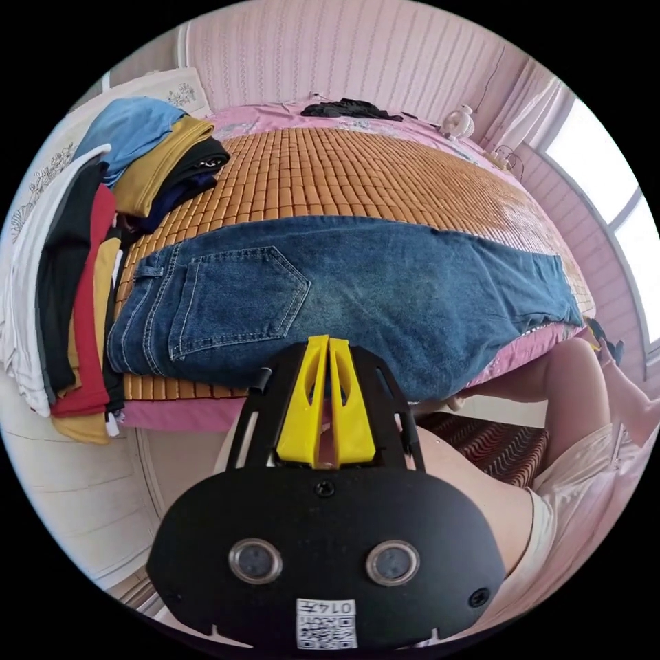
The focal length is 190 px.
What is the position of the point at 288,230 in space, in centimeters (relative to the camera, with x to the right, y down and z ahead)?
(-6.4, -15.7, 25.8)

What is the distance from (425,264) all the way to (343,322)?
0.168 metres

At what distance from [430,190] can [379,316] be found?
0.486 m

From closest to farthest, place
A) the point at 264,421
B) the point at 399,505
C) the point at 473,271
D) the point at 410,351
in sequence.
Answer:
1. the point at 399,505
2. the point at 264,421
3. the point at 410,351
4. the point at 473,271

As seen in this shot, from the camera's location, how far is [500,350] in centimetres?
28.6

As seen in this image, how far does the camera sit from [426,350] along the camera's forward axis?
220 mm

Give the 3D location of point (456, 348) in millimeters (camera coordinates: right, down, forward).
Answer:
(167, 15, 229)

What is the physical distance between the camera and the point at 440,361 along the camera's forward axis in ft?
0.720

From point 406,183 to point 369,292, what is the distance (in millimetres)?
419

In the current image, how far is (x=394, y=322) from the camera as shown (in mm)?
224

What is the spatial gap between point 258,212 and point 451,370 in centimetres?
41.4

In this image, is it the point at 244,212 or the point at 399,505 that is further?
the point at 244,212

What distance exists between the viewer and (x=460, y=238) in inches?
11.98

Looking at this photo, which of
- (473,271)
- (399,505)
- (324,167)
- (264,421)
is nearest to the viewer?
(399,505)

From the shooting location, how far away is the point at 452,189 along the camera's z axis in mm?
440

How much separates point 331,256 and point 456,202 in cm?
49.5

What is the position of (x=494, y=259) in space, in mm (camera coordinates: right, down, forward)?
(352, -168, 311)

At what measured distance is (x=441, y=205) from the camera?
386 millimetres

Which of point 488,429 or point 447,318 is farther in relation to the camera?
point 488,429

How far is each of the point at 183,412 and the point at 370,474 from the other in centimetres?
28.5

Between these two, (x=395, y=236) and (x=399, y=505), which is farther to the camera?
(x=395, y=236)

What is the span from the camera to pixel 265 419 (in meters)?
0.071

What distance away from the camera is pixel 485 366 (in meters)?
0.250
